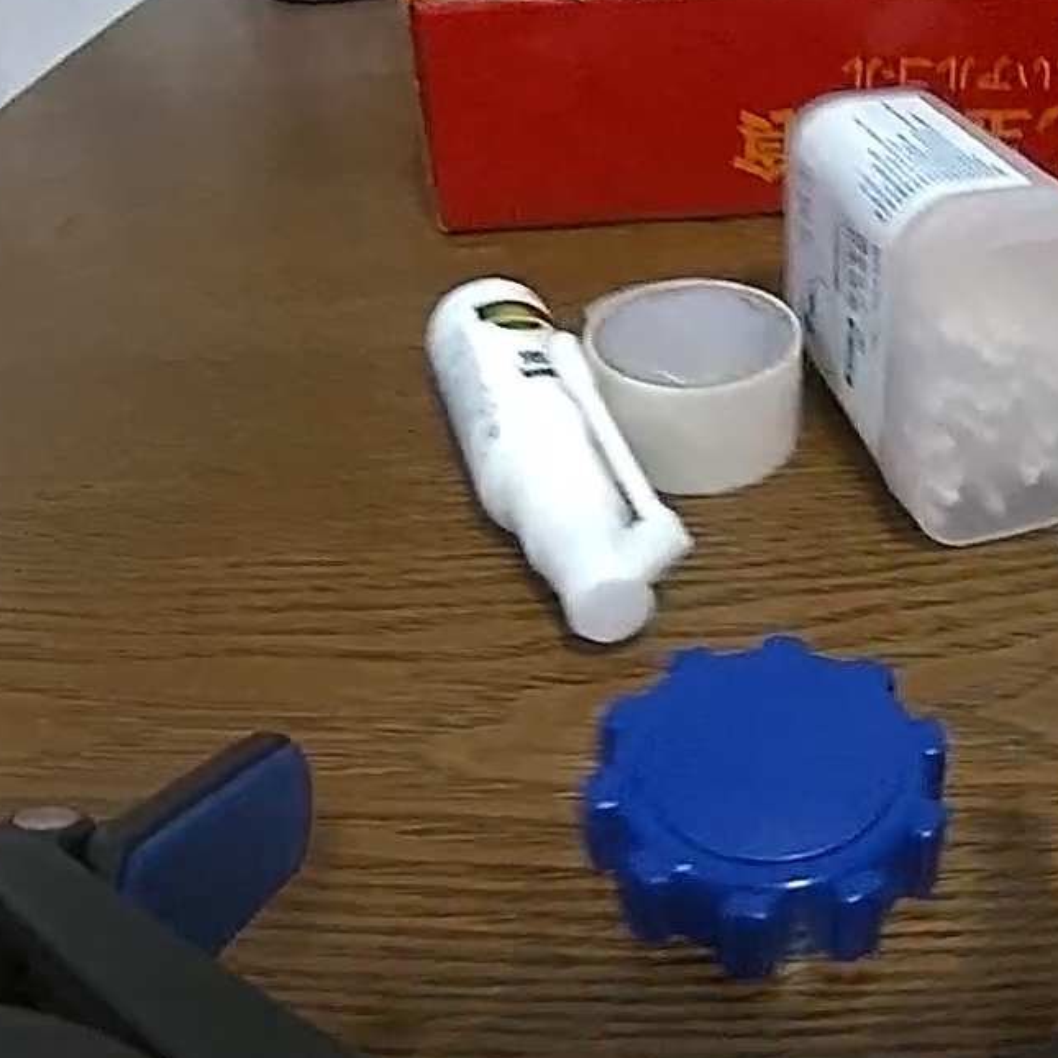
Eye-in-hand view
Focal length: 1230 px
For this photo, is the white tube seen at (548,445) or the blue ridged cap seen at (770,850) closer to the camera? The blue ridged cap.
Any idea how wide the blue ridged cap seen at (770,850) is, in cm? 5.1 centimetres.
